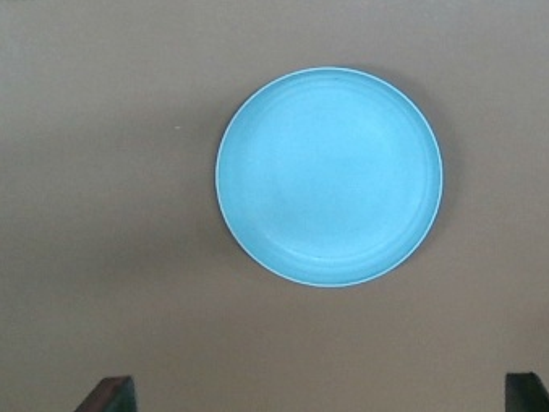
gripper tip distance to the blue plate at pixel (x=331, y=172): 16.3 in
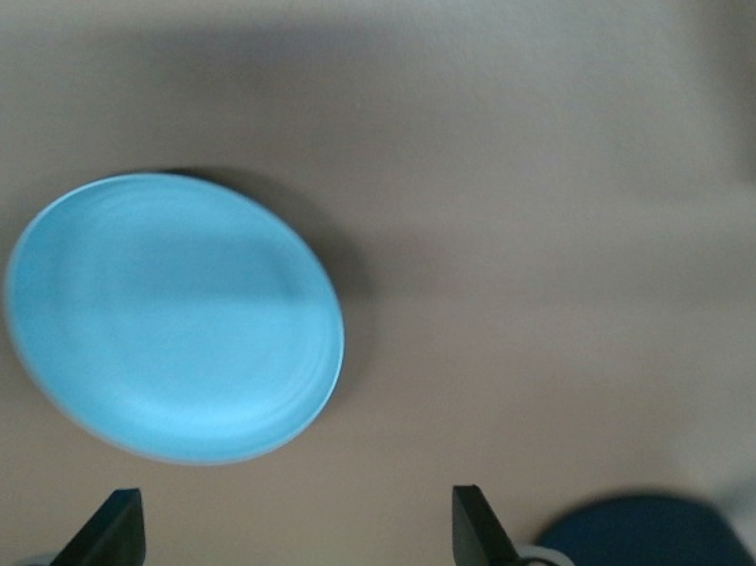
gripper tip distance to the blue plate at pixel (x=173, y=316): 8.0 in
